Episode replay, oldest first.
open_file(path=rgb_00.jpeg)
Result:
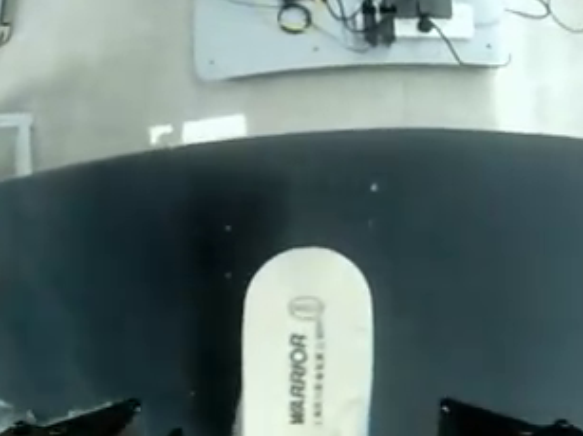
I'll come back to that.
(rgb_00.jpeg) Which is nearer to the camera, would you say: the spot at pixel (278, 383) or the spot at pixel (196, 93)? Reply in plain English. Pretty sure it's the spot at pixel (278, 383).
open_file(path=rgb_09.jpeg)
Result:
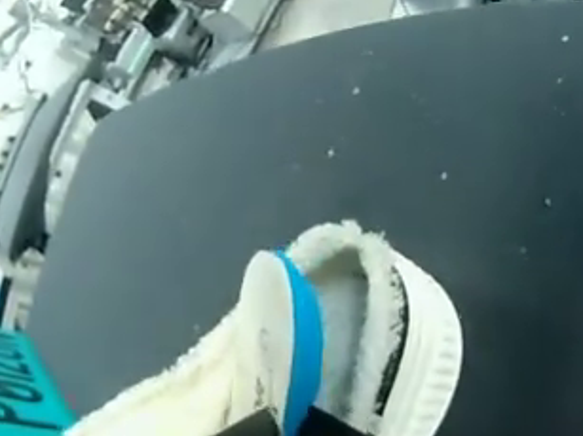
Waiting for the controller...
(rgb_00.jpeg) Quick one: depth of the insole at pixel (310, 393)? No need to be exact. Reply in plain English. Close to 8 inches.
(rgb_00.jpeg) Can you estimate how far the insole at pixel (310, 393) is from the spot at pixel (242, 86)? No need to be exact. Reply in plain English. Around 39 inches, point to point.
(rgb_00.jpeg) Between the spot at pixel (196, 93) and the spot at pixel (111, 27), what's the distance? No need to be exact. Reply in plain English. That's roughly 17 inches.
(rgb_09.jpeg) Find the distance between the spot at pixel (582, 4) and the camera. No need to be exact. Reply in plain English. About 6 inches from the camera.
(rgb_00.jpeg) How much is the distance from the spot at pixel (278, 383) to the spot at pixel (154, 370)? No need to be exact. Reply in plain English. The distance is about 10 inches.
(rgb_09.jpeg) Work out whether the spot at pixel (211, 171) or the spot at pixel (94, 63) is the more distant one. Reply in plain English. The spot at pixel (94, 63) lies farther out.
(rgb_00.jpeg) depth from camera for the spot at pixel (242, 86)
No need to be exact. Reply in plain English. I'd estimate 42 inches.
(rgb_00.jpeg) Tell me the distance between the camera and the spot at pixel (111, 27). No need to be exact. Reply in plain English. 45 inches from the camera.
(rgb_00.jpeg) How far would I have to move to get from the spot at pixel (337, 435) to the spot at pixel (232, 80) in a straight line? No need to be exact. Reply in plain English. ~41 inches
